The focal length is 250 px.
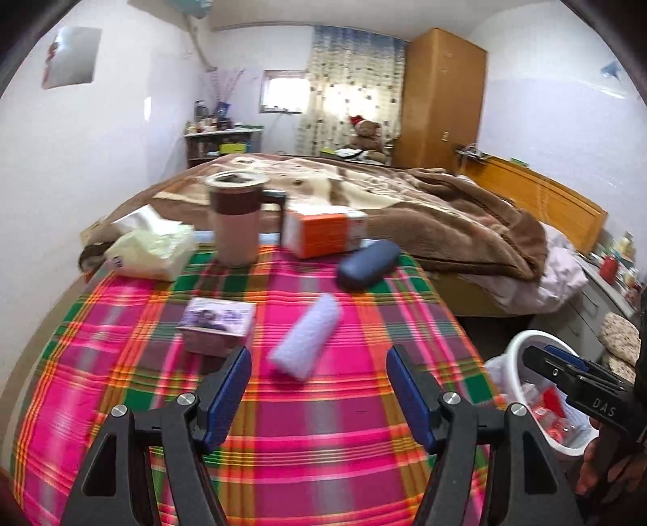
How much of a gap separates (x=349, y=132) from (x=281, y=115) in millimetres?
757

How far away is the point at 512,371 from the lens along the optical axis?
23.6cm

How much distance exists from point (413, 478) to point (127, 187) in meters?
1.939

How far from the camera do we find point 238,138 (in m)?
2.058

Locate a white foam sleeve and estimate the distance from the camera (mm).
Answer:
(306, 340), 232 mm

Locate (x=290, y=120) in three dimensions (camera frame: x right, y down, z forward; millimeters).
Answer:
(-323, -1743, 2229)

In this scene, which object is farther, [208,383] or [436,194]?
[436,194]

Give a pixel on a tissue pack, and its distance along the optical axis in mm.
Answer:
(152,253), 286 mm

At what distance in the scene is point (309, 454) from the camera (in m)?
0.165

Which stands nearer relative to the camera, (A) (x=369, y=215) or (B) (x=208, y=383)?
(B) (x=208, y=383)

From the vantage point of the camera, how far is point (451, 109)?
1.492m

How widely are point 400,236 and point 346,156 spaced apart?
1.855 m

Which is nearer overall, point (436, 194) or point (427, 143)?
point (436, 194)

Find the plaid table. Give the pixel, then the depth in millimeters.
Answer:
[324,445], 173 millimeters

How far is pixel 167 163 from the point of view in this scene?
5.458 feet

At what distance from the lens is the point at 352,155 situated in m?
2.169

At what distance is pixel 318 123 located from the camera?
221.1 cm

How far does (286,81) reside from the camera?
6.474 ft

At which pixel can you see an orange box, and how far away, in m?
(324, 235), 0.384 m

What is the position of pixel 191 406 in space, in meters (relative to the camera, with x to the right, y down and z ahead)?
(-0.044, 0.042, 0.069)

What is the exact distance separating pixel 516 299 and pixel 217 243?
0.839 metres

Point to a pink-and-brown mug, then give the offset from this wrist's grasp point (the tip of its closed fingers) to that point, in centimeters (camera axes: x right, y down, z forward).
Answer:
(237, 221), offset (-11.3, -12.0, 18.7)

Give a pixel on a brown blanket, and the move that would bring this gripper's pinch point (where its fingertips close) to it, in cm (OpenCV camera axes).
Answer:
(425, 211), offset (35.1, -27.9, 63.0)
